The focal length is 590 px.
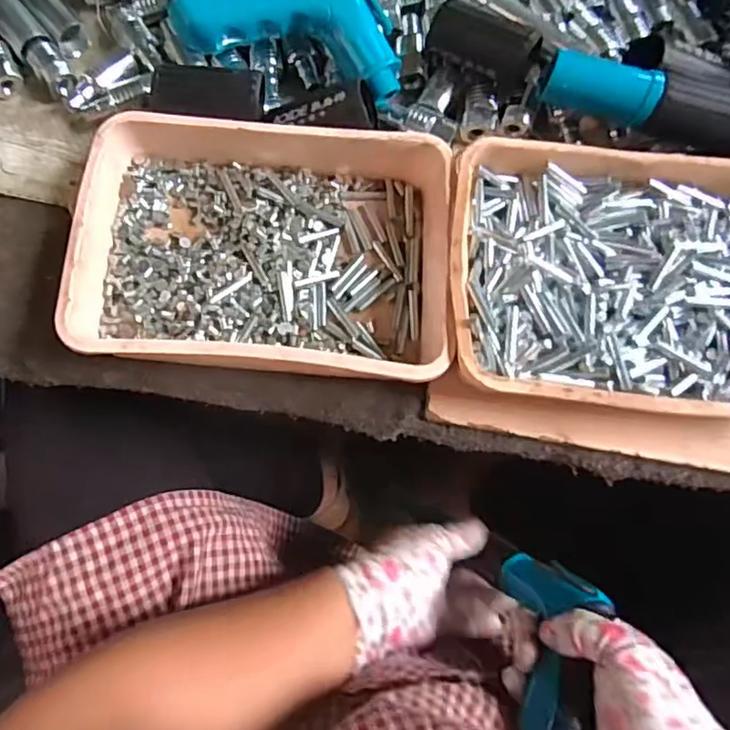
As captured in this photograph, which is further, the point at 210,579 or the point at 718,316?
the point at 210,579

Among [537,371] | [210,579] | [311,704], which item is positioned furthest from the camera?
[210,579]

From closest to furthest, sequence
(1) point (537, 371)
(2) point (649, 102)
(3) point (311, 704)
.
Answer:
(1) point (537, 371), (2) point (649, 102), (3) point (311, 704)

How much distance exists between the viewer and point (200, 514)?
45.1 centimetres

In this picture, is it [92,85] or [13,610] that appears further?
[13,610]

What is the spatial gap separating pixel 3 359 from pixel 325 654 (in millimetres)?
275

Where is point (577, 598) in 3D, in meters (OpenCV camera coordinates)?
(0.141, 0.157, 0.447)

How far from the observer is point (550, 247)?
0.330 m

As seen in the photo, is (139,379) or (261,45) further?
(261,45)

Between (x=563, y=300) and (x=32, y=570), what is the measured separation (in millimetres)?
397

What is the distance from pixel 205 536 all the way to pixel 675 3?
504mm

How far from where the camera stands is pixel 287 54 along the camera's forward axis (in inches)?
14.52

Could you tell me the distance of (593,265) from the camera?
334 millimetres

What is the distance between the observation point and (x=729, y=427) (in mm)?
342

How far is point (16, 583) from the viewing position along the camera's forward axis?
42.0 cm

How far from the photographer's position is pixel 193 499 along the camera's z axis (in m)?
0.459

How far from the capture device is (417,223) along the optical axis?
351mm

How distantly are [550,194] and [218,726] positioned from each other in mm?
355

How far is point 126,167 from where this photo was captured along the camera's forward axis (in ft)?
1.078

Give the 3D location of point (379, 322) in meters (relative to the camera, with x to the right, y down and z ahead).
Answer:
(0.006, -0.025, 0.334)

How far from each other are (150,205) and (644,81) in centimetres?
29.2

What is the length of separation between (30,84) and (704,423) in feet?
1.466

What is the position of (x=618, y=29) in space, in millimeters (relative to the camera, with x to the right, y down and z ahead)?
(168, -227, 402)
